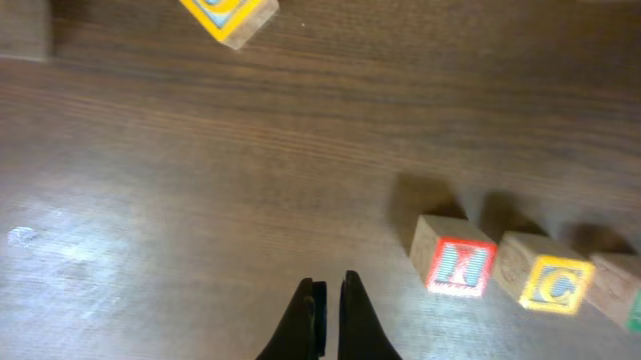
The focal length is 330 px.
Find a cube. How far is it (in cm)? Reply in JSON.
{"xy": [453, 251], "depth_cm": 15.7}
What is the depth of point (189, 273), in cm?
19.2
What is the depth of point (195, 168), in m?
0.176
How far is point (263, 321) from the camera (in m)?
0.202
